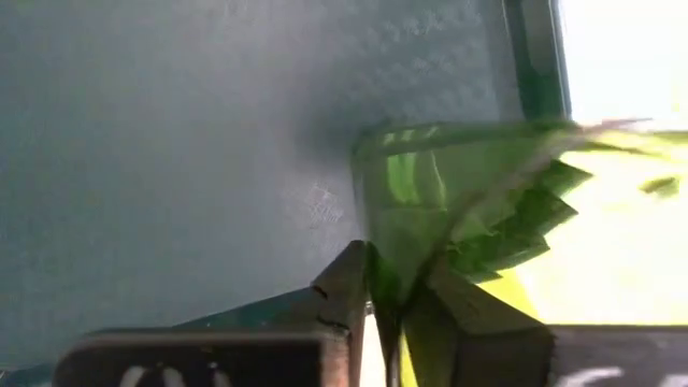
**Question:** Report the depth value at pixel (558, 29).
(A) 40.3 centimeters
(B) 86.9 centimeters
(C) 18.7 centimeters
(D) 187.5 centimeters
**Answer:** C

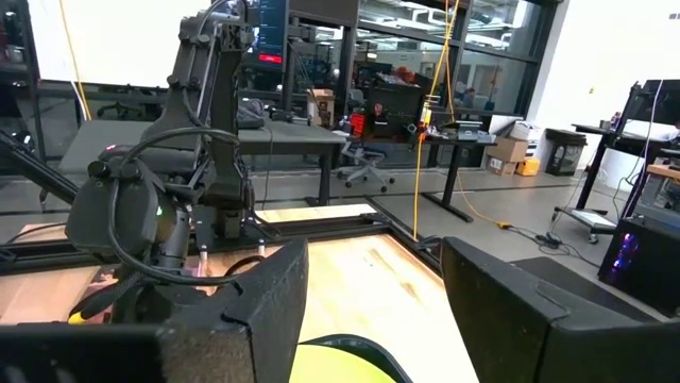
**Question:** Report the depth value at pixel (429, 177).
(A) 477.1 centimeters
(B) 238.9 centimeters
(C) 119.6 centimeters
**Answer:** A

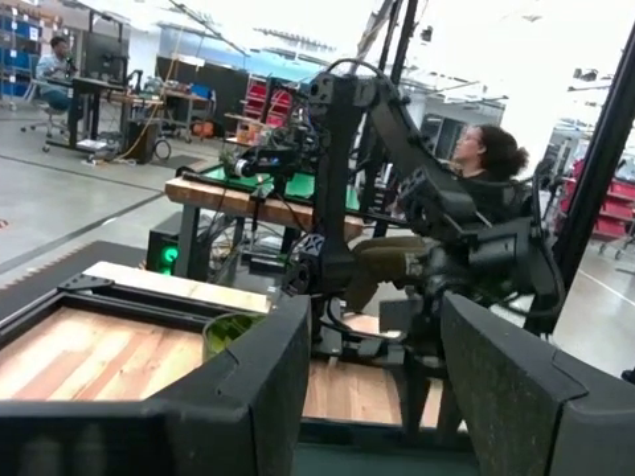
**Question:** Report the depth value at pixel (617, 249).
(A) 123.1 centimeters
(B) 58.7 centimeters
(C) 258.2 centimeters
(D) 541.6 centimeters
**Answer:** D

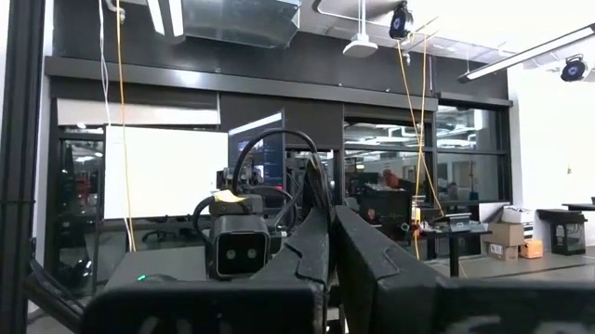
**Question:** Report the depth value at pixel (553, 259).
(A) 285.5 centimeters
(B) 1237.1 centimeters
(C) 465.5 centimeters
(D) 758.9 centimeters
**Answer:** C

